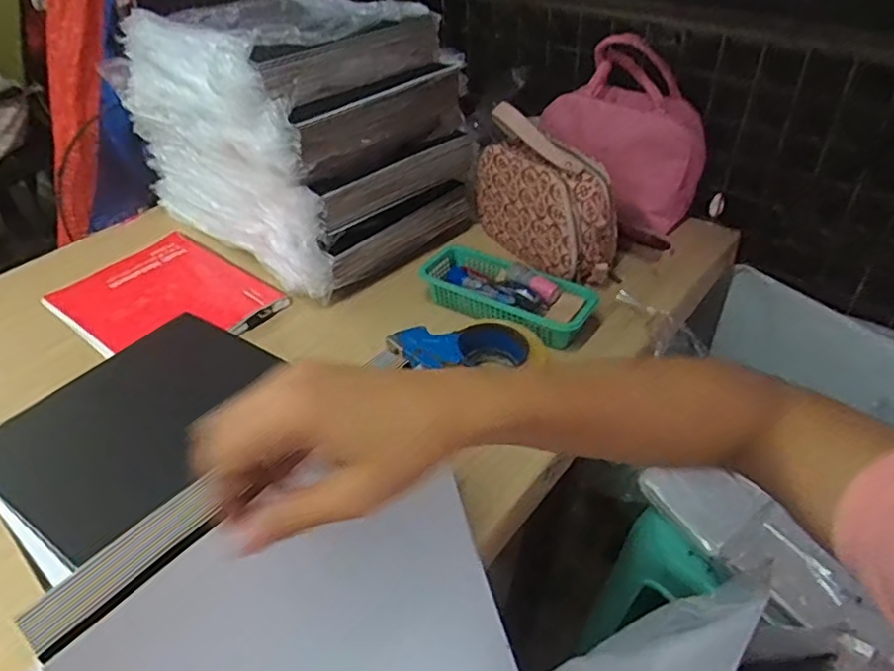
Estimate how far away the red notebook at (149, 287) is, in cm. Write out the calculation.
Endpoints: (42, 298), (288, 304)
Actual size ≈ 33.8 cm
Size in pixels = √((288 - 42)² + (304 - 298)²) = 246 px
Focal length ≈ 620 px
Distance from the camera = focal length · actual size / size in pixels = 620 · 33.8 / 246 = 85.2 cm
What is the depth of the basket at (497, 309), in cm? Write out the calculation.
Endpoints: (420, 268), (586, 323)
Actual size ≈ 22.1 cm
Size in pixels = √((586 - 420)² + (323 - 268)²) = 175 px
Distance from the camera = focal length · actual size / size in pixels = 620 · 22.1 / 175 = 78.3 cm
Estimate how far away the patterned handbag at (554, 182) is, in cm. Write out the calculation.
Endpoints: (478, 156), (617, 251)
Actual size ≈ 22.7 cm
Size in pixels = √((617 - 478)² + (251 - 156)²) = 168 px
Distance from the camera = focal length · actual size / size in pixels = 620 · 22.7 / 168 = 83.8 cm
